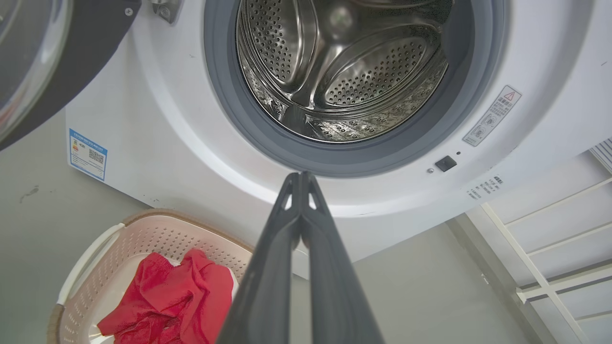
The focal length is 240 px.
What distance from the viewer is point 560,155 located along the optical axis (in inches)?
11.39

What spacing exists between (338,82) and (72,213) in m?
0.678

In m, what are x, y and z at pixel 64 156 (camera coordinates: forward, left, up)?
(0.463, 0.494, 0.018)

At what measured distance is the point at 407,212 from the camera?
15.50 inches

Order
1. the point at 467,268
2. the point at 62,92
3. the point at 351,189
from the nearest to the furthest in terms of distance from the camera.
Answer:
the point at 62,92 < the point at 351,189 < the point at 467,268

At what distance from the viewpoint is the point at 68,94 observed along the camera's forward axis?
0.229 m

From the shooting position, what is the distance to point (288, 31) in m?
0.610

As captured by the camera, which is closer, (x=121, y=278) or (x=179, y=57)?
(x=179, y=57)

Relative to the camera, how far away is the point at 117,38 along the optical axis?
0.227 meters

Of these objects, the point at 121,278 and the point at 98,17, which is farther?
the point at 121,278

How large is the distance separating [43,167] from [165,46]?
398 mm

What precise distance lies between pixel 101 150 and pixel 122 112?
0.389ft

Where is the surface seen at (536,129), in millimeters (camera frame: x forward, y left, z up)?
(274, -281, 44)

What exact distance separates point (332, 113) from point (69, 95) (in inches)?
23.71

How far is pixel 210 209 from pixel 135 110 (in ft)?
0.720

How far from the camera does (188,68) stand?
305mm

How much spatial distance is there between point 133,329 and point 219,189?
0.243m

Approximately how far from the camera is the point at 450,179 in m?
0.357

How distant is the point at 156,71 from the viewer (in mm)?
308

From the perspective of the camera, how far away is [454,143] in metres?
0.324

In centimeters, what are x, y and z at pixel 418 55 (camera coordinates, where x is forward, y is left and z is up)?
(62.0, -30.3, 29.4)

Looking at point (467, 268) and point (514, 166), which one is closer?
point (514, 166)

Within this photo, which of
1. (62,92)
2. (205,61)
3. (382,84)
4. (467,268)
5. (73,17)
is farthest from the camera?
(467,268)
